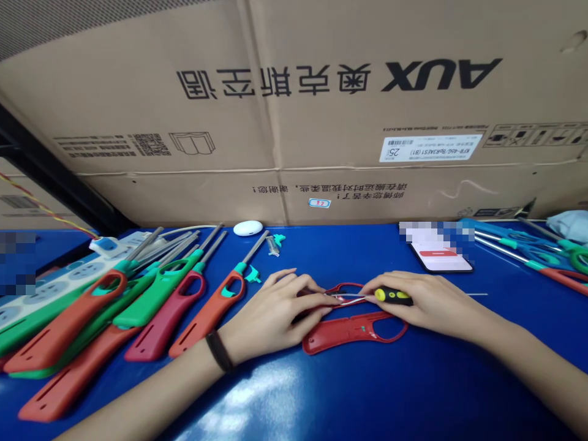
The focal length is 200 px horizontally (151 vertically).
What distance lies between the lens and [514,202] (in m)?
0.37

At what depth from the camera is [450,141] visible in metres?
0.28

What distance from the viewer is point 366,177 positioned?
339 mm

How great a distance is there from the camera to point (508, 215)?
0.40 meters

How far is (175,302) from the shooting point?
0.28 m

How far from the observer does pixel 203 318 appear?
0.26 metres

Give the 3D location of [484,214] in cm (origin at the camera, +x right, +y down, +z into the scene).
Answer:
(42.5, -1.7, 39.8)

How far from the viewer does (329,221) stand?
43.6 centimetres

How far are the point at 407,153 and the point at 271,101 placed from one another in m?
0.22

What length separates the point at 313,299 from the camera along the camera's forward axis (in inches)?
8.96

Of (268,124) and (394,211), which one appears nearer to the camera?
(268,124)

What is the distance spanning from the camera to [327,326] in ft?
0.78

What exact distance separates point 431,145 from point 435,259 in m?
0.25

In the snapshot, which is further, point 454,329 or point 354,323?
point 354,323

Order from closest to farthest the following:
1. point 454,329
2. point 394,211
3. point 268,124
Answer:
point 454,329 → point 268,124 → point 394,211

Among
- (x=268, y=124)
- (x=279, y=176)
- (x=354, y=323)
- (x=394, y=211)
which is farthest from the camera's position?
(x=394, y=211)

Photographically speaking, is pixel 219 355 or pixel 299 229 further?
pixel 299 229

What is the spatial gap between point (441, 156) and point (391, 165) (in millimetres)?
78

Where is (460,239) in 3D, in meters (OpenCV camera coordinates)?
(0.300, 0.045, 0.325)

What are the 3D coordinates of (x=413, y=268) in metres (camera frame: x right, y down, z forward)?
(0.199, 0.105, 0.308)

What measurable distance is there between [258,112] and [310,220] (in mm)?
267

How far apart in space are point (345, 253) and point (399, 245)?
0.11 meters

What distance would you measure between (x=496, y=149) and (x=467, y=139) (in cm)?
6.0
